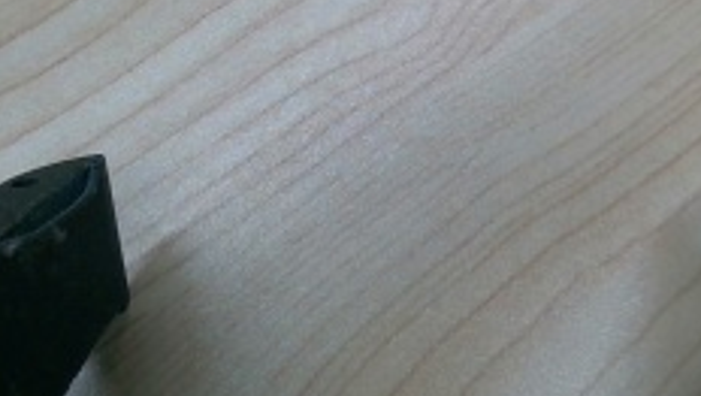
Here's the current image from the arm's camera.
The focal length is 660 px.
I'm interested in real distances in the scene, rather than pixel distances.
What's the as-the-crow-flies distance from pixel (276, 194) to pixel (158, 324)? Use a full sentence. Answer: The Euclidean distance from pixel (276, 194) to pixel (158, 324) measures 0.026m.
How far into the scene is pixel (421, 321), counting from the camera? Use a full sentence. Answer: The depth of pixel (421, 321) is 0.095m.
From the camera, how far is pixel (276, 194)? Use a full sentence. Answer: In camera coordinates, pixel (276, 194) has a depth of 0.104m.
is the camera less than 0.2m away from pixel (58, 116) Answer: yes
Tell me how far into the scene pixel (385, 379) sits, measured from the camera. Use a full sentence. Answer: Looking through the camera, pixel (385, 379) is about 0.093m away.
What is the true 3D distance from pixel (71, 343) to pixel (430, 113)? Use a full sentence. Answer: The straight-line distance between pixel (71, 343) and pixel (430, 113) is 0.063m.
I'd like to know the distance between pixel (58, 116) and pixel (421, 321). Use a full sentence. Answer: In the real scene, pixel (58, 116) and pixel (421, 321) are separated by 0.069m, point to point.
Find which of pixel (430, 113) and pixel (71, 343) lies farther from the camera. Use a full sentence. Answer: In this photo, of pixel (430, 113) and pixel (71, 343), the more distant one is pixel (430, 113).
